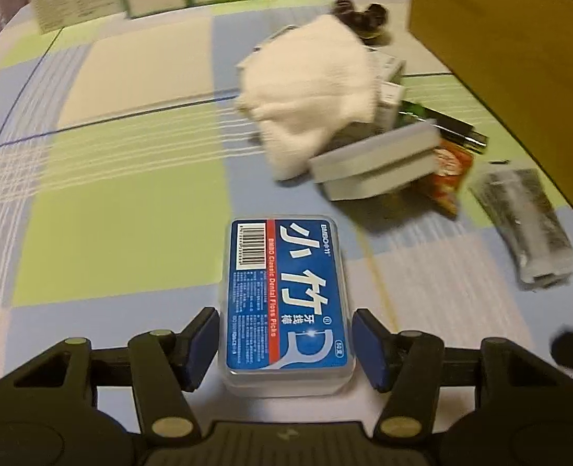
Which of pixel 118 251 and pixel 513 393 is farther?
pixel 118 251

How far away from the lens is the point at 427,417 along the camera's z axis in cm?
6.3

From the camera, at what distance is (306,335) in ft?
0.469

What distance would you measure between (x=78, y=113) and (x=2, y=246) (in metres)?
0.145

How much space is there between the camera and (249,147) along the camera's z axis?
0.274 metres

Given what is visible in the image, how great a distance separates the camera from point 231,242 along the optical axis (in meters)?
0.168

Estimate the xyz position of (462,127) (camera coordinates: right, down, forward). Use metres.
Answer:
(0.137, -0.081, 0.274)

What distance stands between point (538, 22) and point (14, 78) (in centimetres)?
53.0

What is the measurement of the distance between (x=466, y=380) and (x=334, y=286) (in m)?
0.071

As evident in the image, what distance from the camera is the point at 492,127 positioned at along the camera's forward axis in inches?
11.47

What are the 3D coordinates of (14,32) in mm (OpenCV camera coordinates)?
(-426, -309, 441)

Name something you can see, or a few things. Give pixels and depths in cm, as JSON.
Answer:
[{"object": "white cloth", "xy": [313, 98], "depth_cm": 22.5}, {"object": "blue floss-pick box", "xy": [284, 302], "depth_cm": 15.1}, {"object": "grey case", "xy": [376, 162], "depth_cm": 19.2}]

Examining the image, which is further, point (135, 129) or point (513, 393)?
point (135, 129)

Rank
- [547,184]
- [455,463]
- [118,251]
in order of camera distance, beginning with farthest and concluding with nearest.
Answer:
1. [547,184]
2. [118,251]
3. [455,463]

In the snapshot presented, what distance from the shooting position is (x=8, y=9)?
1032 mm

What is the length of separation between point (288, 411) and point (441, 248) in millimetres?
129

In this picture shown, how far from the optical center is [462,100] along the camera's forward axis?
313 millimetres

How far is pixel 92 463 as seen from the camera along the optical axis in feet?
0.158
